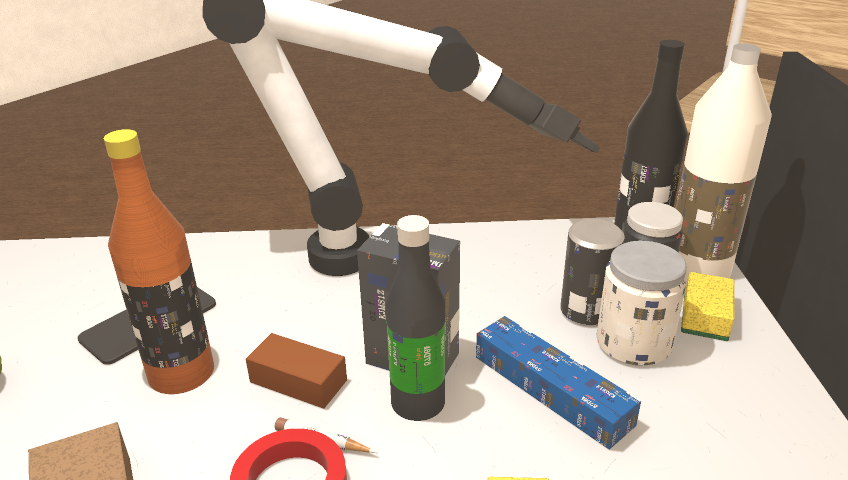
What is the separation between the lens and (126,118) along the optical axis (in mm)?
3076

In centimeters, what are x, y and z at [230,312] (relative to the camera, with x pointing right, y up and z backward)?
(-25.1, -9.4, -96.0)

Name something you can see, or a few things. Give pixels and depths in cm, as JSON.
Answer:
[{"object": "bottle", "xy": [416, 327], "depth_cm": 72.6}]

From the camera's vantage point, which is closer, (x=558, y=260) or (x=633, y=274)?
(x=633, y=274)

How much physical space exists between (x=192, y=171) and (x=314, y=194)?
72.38 inches

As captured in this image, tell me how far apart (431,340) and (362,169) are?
1.957 metres

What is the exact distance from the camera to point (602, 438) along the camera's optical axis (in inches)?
29.85

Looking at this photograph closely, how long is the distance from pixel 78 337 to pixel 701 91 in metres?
1.692

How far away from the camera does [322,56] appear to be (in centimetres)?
370.1

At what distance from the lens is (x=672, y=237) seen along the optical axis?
917 millimetres

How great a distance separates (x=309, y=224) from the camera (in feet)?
7.668

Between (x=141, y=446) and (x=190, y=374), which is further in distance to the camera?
(x=190, y=374)

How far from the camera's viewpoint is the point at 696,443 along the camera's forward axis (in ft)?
2.504

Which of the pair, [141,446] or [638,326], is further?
[638,326]

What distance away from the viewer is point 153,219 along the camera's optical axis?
2.417ft

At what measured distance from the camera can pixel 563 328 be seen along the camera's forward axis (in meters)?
0.922

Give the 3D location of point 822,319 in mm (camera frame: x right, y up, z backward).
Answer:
(517, -103, -957)

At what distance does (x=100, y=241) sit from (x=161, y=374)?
14.95 inches
